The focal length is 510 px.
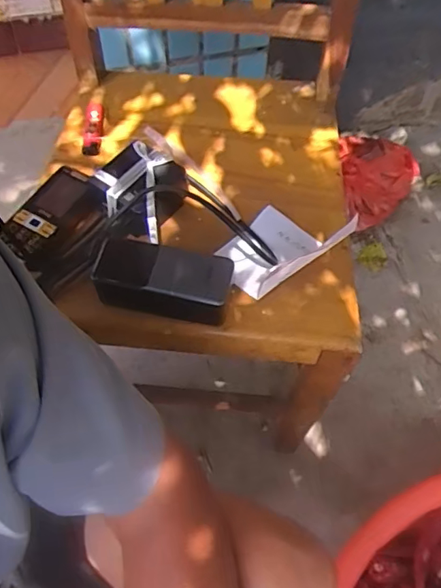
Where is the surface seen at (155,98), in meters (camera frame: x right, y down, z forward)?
(-0.084, -0.254, 0.673)

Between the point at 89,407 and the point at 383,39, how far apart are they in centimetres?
103.0

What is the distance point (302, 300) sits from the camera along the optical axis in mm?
531

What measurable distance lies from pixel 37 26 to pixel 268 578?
3.411 ft

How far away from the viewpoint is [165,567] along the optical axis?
316mm

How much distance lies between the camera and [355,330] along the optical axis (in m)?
0.515

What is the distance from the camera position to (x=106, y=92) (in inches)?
26.15

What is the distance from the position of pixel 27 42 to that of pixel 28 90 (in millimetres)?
130

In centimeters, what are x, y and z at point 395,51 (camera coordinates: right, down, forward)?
(35.8, -49.7, 107.6)

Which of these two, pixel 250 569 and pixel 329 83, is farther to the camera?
pixel 329 83

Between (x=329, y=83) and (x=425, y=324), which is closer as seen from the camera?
(x=329, y=83)

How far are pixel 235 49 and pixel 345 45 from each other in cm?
26.1

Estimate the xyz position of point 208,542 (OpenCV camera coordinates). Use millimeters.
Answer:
(-8, 162, 331)

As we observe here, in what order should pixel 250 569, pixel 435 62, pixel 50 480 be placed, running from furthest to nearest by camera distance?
pixel 435 62 → pixel 250 569 → pixel 50 480

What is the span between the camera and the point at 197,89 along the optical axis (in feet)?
2.212

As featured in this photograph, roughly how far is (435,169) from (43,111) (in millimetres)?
891

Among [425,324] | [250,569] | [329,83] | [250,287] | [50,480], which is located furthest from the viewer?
[425,324]

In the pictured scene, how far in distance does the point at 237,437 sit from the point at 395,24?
2.769 feet

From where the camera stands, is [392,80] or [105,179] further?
[392,80]

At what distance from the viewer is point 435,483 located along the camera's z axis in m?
0.629

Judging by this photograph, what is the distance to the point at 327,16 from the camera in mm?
595

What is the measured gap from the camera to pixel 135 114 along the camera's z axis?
2.150ft

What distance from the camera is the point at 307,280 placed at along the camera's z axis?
0.540 metres
